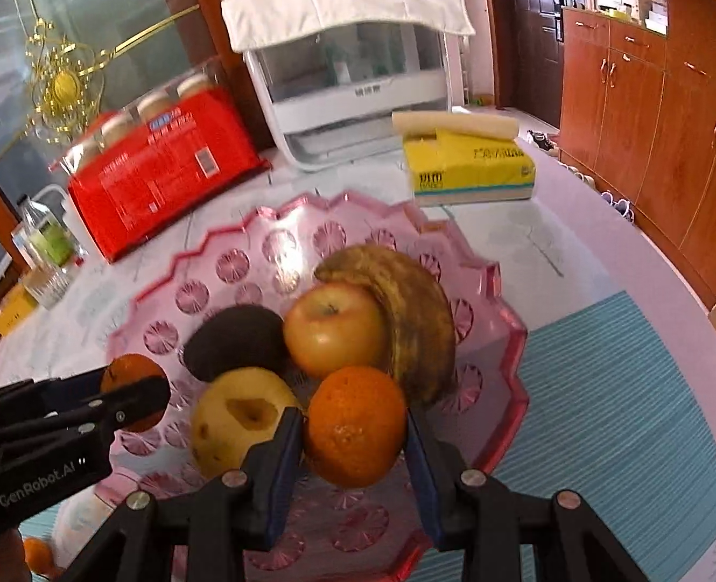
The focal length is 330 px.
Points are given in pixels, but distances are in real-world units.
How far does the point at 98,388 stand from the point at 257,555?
0.13 meters

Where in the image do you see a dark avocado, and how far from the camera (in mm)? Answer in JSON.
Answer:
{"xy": [236, 342], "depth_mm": 196}

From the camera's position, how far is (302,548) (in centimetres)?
11.2

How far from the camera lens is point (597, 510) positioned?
125 mm

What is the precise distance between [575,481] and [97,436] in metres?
0.24

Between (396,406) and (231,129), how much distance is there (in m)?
0.47

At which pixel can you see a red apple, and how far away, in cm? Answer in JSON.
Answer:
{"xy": [335, 331], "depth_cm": 17.8}

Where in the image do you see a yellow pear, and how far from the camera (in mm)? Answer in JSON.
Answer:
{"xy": [238, 422], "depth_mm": 145}

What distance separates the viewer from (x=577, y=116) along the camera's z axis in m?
1.41

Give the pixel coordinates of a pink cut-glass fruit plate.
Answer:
(502, 325)

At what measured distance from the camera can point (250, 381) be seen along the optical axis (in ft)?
0.54

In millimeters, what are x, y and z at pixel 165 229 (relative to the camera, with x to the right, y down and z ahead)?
(-294, -102, 440)

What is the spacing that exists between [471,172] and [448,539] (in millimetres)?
316

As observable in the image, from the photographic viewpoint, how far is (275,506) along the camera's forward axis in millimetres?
67

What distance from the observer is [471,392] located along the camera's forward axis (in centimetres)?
14.9

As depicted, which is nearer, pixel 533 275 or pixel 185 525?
pixel 185 525

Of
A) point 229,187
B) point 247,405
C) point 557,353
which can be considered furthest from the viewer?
point 229,187

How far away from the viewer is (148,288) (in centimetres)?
23.2

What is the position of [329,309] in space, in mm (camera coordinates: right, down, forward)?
(-16, 10, 188)

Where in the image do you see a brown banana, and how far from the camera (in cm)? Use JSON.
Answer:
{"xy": [405, 304], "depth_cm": 17.5}

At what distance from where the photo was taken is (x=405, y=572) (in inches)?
3.33

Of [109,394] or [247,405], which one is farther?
[247,405]
